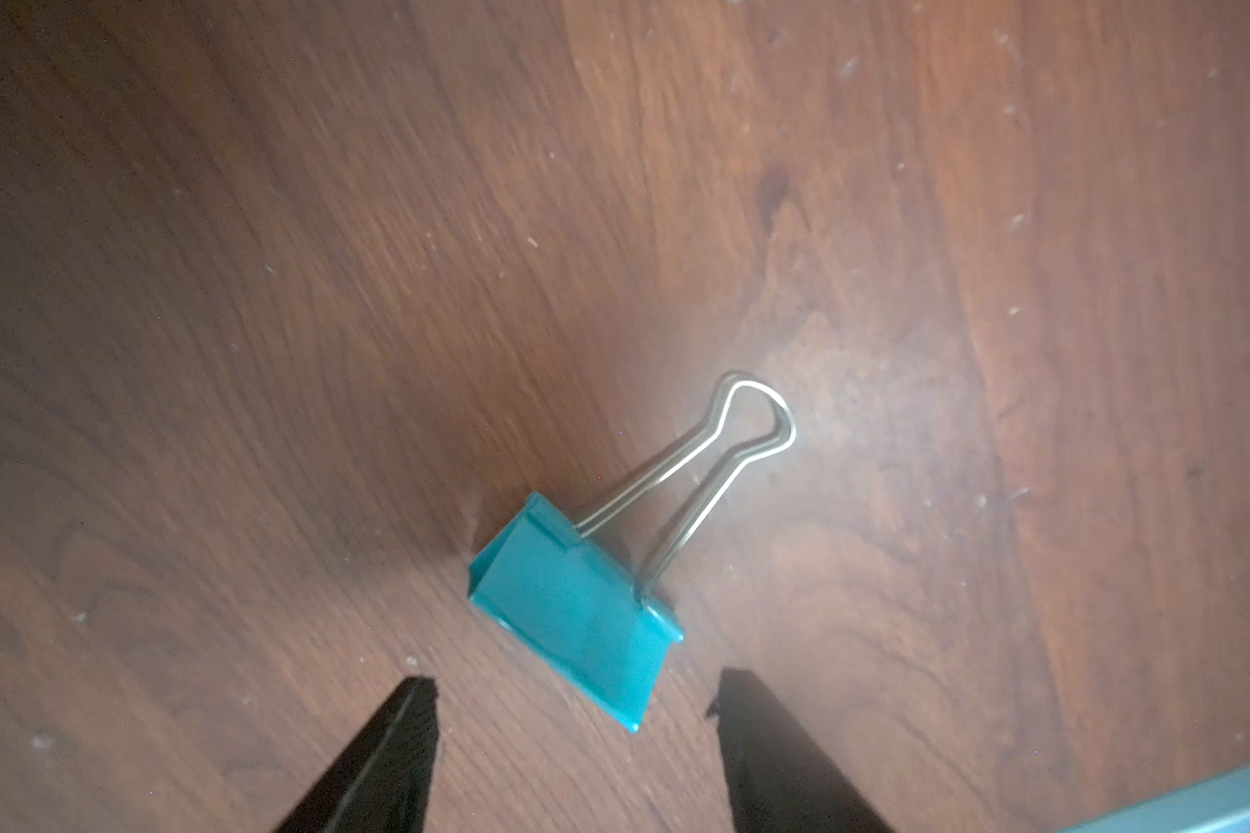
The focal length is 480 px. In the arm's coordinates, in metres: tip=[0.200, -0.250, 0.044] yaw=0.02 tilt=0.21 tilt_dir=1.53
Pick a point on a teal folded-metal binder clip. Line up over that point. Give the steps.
Teal folded-metal binder clip: at (547, 584)
Going straight down, the gripper lands at: (583, 625)
Offset right in the image ~ -0.009 m
Offset up in the image ~ 0.008 m
Image right, in the arm's axes = (cos(yaw), sin(yaw)) = (cos(0.02), sin(0.02)) = (1.000, 0.020)
Image up, in the arm's axes = (-sin(yaw), cos(yaw)) = (-0.020, 1.000)
Move = offset right * image right + offset up * image up = -0.009 * (1.000, 0.020) + 0.008 * (-0.020, 1.000) = (-0.009, 0.008) m
Goal = tip + move = (0.200, -0.250) + (-0.009, 0.008) = (0.191, -0.242) m
Distance to move = sqrt((-0.009)**2 + 0.008**2) = 0.012 m
Lined up before moving (within 0.02 m)? 0.012 < 0.02, so yes
